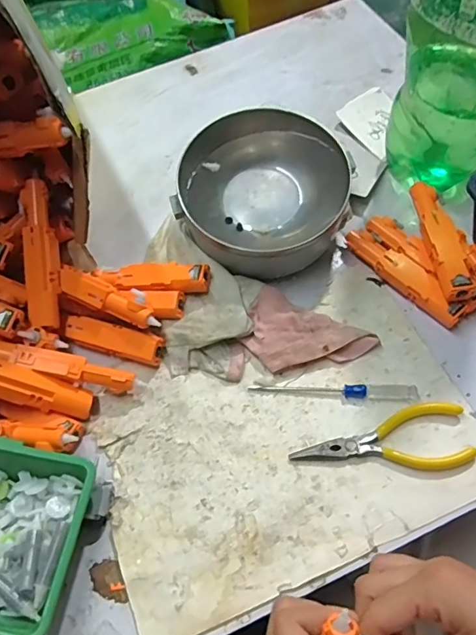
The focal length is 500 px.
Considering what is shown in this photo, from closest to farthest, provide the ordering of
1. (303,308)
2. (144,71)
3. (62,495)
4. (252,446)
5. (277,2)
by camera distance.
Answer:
(62,495), (252,446), (303,308), (144,71), (277,2)

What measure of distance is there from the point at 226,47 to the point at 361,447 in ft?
1.699

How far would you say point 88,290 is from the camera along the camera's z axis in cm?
40.3

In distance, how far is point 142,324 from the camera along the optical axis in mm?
394

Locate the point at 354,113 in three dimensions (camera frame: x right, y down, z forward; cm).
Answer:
(12.3, -21.5, 53.4)

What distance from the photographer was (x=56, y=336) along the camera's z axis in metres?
0.397

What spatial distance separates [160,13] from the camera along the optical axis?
663 mm

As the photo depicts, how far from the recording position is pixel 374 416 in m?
0.375

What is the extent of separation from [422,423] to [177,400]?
188mm

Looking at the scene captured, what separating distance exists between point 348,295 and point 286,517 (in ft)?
0.635

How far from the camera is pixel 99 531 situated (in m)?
0.346

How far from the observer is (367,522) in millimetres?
334

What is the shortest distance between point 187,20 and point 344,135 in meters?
0.286

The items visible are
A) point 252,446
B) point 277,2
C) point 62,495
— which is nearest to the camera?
point 62,495

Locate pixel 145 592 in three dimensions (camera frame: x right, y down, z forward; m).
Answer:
(-0.061, 0.181, 0.320)

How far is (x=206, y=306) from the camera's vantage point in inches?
16.37

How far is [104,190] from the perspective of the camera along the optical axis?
52.7 cm

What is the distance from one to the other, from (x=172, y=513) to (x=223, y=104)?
445 mm

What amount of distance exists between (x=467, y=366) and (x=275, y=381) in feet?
0.498

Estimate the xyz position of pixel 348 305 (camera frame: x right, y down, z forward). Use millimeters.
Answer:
(95, -10, 427)

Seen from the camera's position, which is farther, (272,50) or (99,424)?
(272,50)

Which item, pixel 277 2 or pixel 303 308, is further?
pixel 277 2

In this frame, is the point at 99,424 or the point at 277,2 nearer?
the point at 99,424
